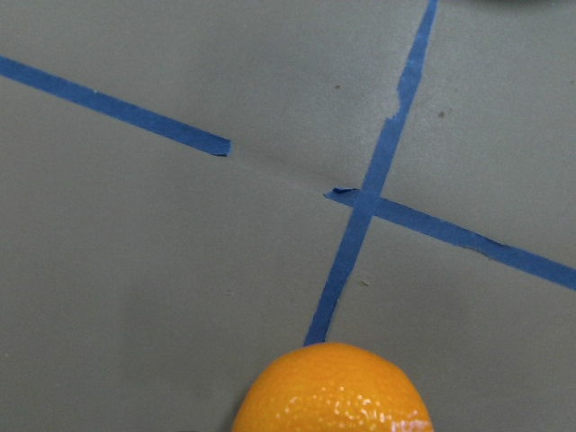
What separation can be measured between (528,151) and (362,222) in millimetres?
94

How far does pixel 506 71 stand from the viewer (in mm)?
218

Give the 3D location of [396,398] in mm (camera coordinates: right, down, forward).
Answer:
(38, 65, 146)

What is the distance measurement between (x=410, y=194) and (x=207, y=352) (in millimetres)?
122

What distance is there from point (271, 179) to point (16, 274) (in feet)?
0.418

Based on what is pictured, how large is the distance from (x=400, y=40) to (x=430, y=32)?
0.017 metres

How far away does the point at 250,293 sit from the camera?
0.637ft

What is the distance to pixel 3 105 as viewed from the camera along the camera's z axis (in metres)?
0.209

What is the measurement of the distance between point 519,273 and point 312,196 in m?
0.106

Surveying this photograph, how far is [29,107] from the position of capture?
0.686 ft

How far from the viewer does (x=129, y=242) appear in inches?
7.77

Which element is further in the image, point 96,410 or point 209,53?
point 209,53

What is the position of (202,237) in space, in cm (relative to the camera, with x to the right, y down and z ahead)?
(-4.2, 1.1, 19.9)

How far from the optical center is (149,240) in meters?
0.198

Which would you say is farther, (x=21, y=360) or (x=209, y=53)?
(x=209, y=53)

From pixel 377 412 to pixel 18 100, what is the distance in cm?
21.9

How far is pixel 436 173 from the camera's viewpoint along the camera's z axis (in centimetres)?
20.7

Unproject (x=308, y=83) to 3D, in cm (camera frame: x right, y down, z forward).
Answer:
(1.0, -6.8, 21.5)

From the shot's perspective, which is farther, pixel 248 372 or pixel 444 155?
pixel 444 155

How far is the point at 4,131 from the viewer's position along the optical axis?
0.206 meters

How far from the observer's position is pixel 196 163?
20.5cm
